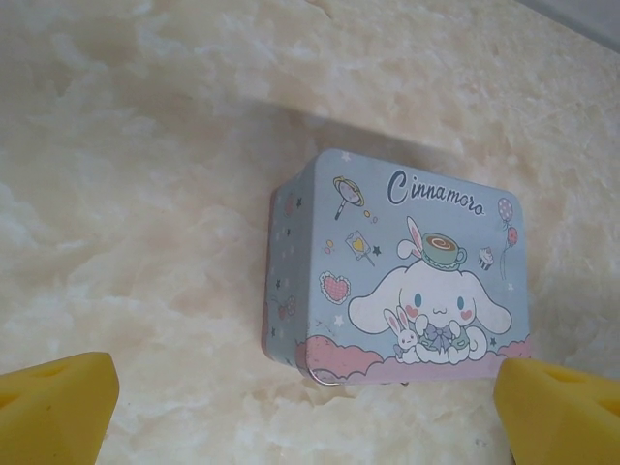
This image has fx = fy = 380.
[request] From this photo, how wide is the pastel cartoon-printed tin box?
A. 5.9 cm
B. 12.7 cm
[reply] B
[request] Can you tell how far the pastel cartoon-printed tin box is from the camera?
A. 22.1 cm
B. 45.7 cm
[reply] A
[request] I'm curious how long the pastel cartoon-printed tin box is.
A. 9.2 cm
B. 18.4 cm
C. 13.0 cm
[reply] B
